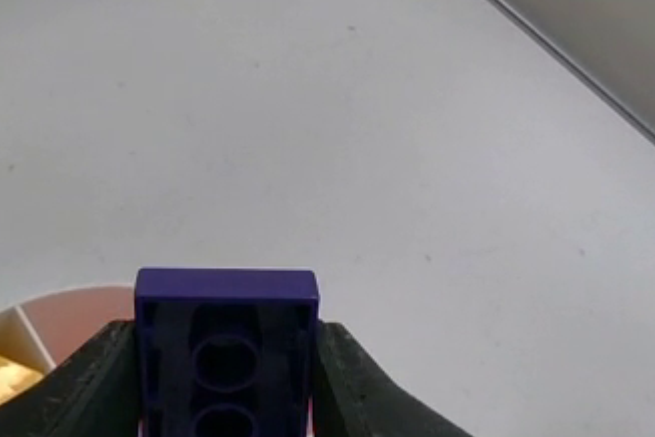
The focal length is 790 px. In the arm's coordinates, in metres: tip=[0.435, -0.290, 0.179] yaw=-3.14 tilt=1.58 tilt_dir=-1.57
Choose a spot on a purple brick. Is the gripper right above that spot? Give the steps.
Purple brick: at (223, 333)
Spot straight below the gripper: (223, 339)
Error right in the image: about -0.005 m
Error up in the image: about -0.009 m
Image right, in the arm's axes = (cos(yaw), sin(yaw)) = (cos(-3.14), sin(-3.14)) = (-1.000, -0.002)
Image up, in the arm's axes = (-sin(yaw), cos(yaw)) = (0.002, -1.000)
Move = error right * image right + error up * image up = -0.005 * (-1.000, -0.002) + (-0.009) * (0.002, -1.000) = (0.005, 0.009) m
Goal = tip + move = (0.435, -0.290) + (0.005, 0.009) = (0.440, -0.281) m
Length of the move = sqrt(0.005^2 + 0.009^2) = 0.010 m
Lined up (within 0.02 m)? 0.010 < 0.02, so yes
